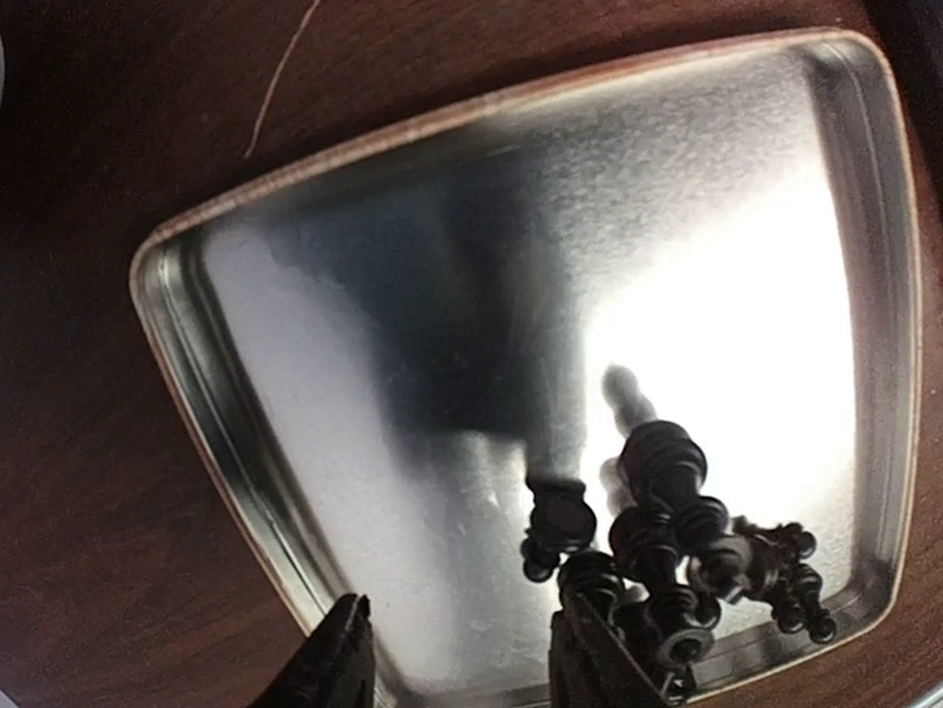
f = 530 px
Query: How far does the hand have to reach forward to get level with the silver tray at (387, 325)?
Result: 1.6 inches
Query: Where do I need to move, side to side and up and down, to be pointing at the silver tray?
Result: Left by 0.6 inches; up by 1.8 inches
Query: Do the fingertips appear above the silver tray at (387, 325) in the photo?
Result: No
